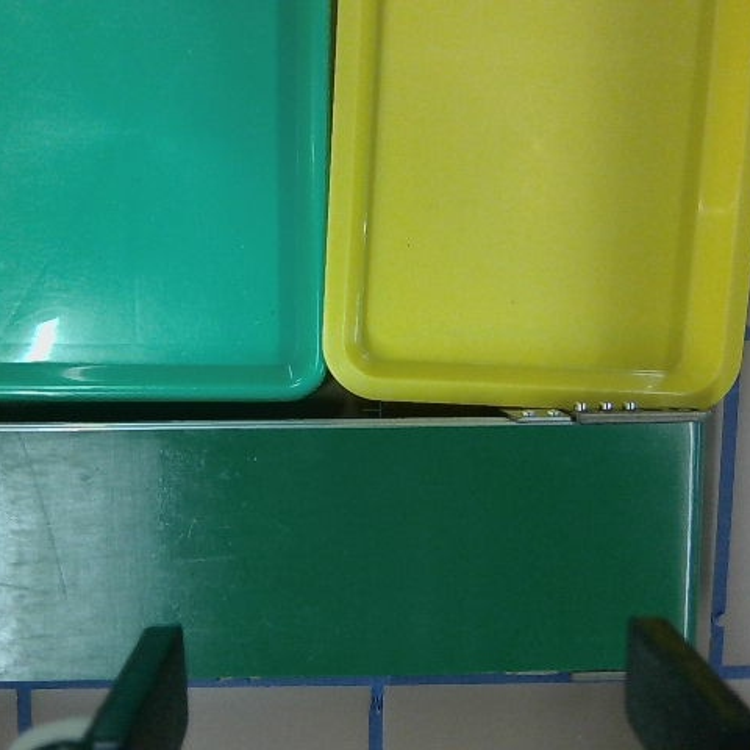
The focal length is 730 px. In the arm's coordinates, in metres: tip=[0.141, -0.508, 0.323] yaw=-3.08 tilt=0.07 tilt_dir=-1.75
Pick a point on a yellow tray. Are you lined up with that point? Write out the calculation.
Yellow tray: pixel (361, 235)
Spot straight below the gripper: (362, 457)
Error right in the image: about 0.004 m
Error up in the image: about 0.134 m
Image right, in the arm's axes = (cos(yaw), sin(yaw)) = (cos(-3.08), sin(-3.08)) = (-0.998, -0.062)
Image up, in the arm's axes = (-sin(yaw), cos(yaw)) = (0.062, -0.998)
Move = error right * image right + error up * image up = 0.004 * (-0.998, -0.062) + 0.134 * (0.062, -0.998) = (0.004, -0.134) m
New position = tip + move = (0.141, -0.508) + (0.004, -0.134) = (0.145, -0.642) m
Distance to move = sqrt(0.004^2 + (-0.134)^2) = 0.134 m
Lined up (within 0.02 m)? 0.134 >= 0.02, so no
